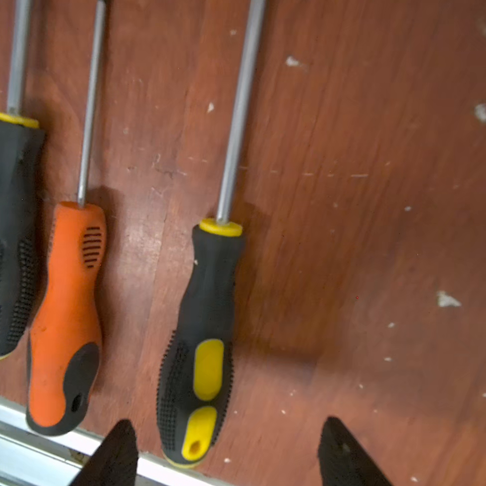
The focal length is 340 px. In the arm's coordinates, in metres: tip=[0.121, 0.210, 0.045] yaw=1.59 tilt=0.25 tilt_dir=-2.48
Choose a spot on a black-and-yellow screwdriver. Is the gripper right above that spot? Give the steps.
Black-and-yellow screwdriver: pixel (195, 381)
Where the gripper would land: (235, 383)
Offset right in the image ≈ -0.012 m
Offset up in the image ≈ 0.004 m
Image right, in the arm's axes = (cos(yaw), sin(yaw)) = (cos(1.59), sin(1.59)) = (-0.019, 1.000)
Image up, in the arm's axes = (-sin(yaw), cos(yaw)) = (-1.000, -0.019)
Move = offset right * image right + offset up * image up = -0.012 * (-0.019, 1.000) + 0.004 * (-1.000, -0.019) = (-0.004, -0.012) m
Goal = tip + move = (0.121, 0.210) + (-0.004, -0.012) = (0.117, 0.198) m
Distance to move = sqrt((-0.004)^2 + (-0.012)^2) = 0.013 m
Lined up (within 0.02 m)? 0.013 < 0.02, so yes
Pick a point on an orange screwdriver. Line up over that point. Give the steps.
Orange screwdriver: pixel (65, 327)
Where the gripper would land: (235, 383)
Offset right in the image ≈ -0.059 m
Offset up in the image ≈ 0.017 m
Image right, in the arm's axes = (cos(yaw), sin(yaw)) = (cos(1.59), sin(1.59)) = (-0.019, 1.000)
Image up, in the arm's axes = (-sin(yaw), cos(yaw)) = (-1.000, -0.019)
Move = offset right * image right + offset up * image up = -0.059 * (-0.019, 1.000) + 0.017 * (-1.000, -0.019) = (-0.016, -0.059) m
Goal = tip + move = (0.121, 0.210) + (-0.016, -0.059) = (0.105, 0.151) m
Distance to move = sqrt((-0.016)^2 + (-0.059)^2) = 0.061 m
Already lined up (within 0.02 m)? 0.061 >= 0.02, so no
